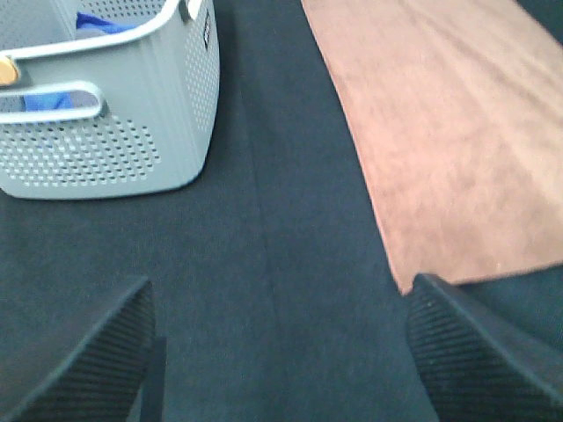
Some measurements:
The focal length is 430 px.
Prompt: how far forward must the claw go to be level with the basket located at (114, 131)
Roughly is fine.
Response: The approach depth from the fingertips to the basket located at (114, 131) is about 28 cm.

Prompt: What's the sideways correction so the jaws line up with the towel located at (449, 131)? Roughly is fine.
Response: Lining my fingers up with the towel located at (449, 131) takes a sideways move of 20 cm to the right.

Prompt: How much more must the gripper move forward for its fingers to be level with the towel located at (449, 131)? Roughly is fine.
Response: Looking down the gripper's axis, the fingertips are behind the towel located at (449, 131) by 40 cm.

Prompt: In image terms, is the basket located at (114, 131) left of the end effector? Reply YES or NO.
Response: YES

